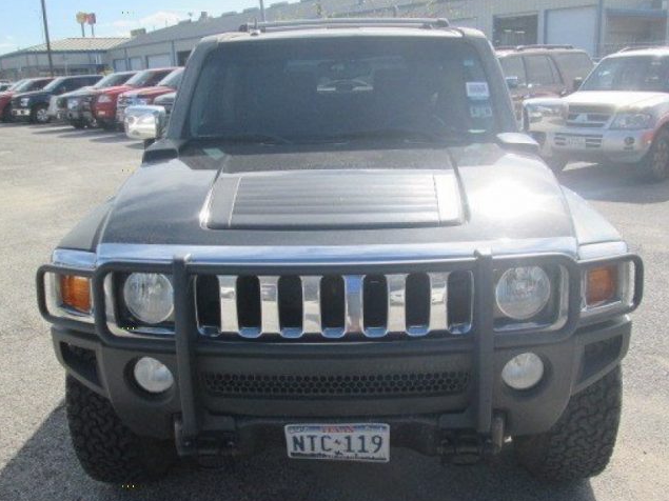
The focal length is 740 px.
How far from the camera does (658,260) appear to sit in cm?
643

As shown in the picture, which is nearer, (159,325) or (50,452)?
(159,325)

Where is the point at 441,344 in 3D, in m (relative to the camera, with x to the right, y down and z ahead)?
(0.34, 0.30, 2.33)

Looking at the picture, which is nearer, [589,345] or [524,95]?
[589,345]

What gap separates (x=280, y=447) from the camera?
2526 mm

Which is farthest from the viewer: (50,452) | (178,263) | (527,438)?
(50,452)

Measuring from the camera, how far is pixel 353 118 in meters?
3.57

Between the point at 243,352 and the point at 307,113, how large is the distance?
63.4 inches

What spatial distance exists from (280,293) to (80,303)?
0.78 metres

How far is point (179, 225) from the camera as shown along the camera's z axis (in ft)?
8.30

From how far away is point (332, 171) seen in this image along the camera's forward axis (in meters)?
2.93

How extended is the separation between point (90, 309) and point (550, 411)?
1.62m

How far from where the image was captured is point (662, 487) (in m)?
3.06

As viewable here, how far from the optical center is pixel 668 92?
1072cm

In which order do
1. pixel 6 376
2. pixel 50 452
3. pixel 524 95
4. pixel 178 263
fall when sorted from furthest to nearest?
pixel 524 95, pixel 6 376, pixel 50 452, pixel 178 263

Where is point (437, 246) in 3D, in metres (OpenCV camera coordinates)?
(0.33, -0.01, 2.35)

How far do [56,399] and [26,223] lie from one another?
220 inches

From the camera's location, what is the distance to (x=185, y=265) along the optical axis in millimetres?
2313

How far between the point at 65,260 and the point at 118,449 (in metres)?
0.80

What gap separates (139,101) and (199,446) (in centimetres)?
1792

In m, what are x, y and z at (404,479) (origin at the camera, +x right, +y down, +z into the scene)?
(0.30, 0.99, 3.17)

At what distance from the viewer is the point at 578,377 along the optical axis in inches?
99.3

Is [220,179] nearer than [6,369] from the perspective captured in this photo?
Yes
